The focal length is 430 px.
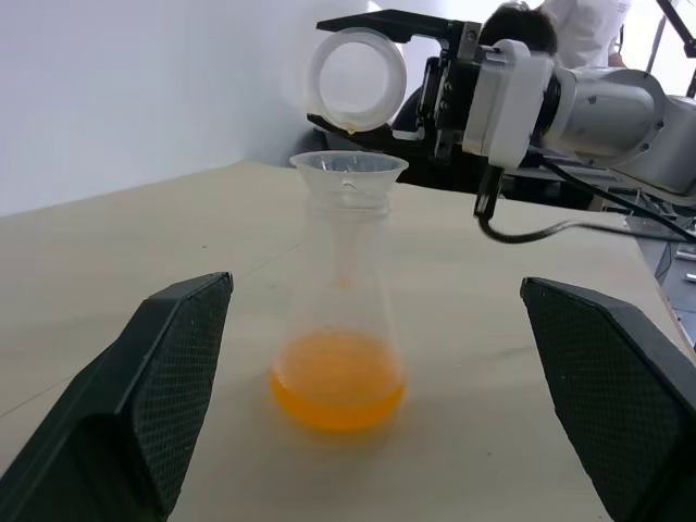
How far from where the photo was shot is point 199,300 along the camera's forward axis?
8.1cm

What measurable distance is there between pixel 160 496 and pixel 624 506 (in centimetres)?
7.3

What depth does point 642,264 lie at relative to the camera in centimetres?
54.3

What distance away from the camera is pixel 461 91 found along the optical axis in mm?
229

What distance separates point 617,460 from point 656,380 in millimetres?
16

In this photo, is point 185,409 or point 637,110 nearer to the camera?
point 185,409

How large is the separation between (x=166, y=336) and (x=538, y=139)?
25.7cm

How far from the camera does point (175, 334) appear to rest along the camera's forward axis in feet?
0.230

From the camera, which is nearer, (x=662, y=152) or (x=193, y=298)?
(x=193, y=298)

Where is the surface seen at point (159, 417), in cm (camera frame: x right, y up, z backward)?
(-2.8, -2.3, -6.4)

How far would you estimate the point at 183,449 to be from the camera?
72 mm

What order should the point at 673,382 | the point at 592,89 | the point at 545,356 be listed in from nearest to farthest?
the point at 673,382 → the point at 545,356 → the point at 592,89

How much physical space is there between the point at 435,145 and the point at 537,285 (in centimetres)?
16.9

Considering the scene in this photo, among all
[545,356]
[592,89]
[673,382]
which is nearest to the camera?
[673,382]

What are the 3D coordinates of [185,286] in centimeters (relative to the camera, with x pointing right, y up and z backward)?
(-3.2, -0.5, -8.4)

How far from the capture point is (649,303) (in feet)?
1.466

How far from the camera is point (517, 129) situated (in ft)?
0.729

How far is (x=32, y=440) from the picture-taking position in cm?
5.4

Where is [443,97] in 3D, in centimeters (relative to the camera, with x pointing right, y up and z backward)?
(5.2, 9.0, -23.2)

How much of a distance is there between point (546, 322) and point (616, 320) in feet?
0.069

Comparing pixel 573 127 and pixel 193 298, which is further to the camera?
pixel 573 127

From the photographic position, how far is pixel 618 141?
0.856 feet
